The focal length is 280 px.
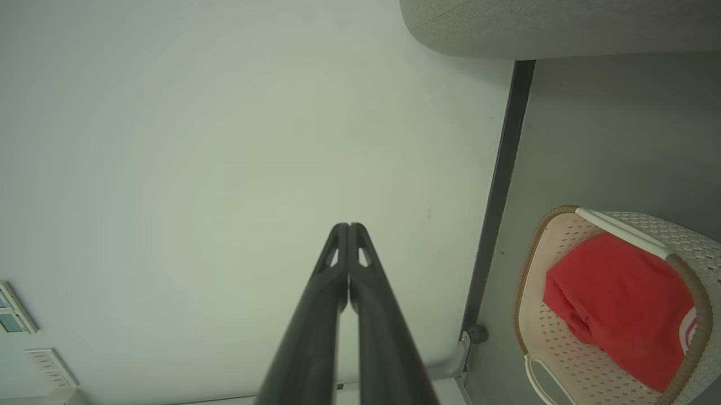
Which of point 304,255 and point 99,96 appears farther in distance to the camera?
point 304,255

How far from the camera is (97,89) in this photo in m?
0.474

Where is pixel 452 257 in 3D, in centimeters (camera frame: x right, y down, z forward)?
(26.2, 9.3, 79.6)

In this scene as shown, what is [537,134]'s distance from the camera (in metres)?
0.594

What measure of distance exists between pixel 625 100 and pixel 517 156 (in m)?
0.256

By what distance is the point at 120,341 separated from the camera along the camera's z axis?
2.445 feet

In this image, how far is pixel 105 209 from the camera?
1.885ft

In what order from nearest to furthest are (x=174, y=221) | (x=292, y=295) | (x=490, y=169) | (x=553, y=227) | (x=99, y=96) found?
(x=553, y=227)
(x=99, y=96)
(x=174, y=221)
(x=490, y=169)
(x=292, y=295)

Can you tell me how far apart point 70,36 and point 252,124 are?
1.077ft

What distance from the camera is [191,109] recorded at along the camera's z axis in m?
0.518

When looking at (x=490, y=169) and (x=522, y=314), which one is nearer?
(x=522, y=314)

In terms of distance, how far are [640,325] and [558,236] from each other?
15.6 centimetres

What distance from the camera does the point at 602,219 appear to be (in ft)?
1.042

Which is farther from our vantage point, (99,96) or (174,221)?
(174,221)

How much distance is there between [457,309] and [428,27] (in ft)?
2.623

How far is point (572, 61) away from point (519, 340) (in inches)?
20.73

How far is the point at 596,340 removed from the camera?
0.411 m

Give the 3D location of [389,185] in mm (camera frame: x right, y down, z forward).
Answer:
(66, -95, 660)

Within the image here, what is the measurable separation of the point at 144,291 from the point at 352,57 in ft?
2.459

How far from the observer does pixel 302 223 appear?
670 mm

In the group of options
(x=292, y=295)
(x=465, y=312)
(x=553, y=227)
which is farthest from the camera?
(x=465, y=312)

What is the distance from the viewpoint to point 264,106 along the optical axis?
0.535m

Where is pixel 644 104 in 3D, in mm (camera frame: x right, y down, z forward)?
(420, -180, 384)
